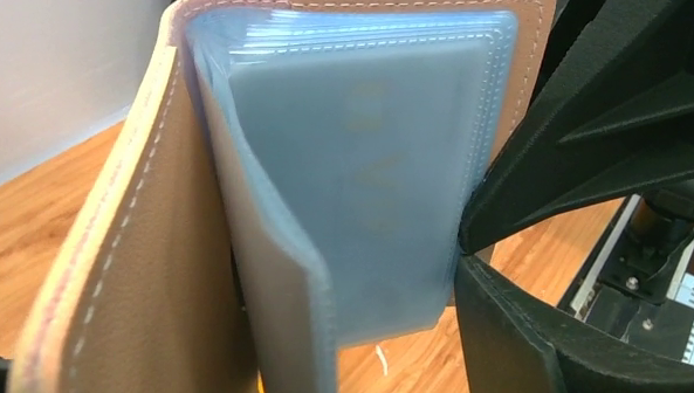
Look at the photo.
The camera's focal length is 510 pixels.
(1) how far between the spot at (449, 254) and the spot at (639, 109)
Measure in cm. Leave out the unit.
Solution: 6.2
(2) how far between the spot at (291, 154) and the spot at (606, 278)
Measure in cm. Leave out the unit.
Solution: 57.2
(3) how far between the spot at (246, 128) and the spot at (315, 144)
Measure in cm. Leave out the unit.
Solution: 1.5
(4) Work out how far the spot at (413, 180) is from the camera's viewpoint. Measure in cm. Leave out the unit.
Solution: 11.9
(5) From the camera, how far is the spot at (291, 154), in cm? Leave out the unit.
Solution: 10.2
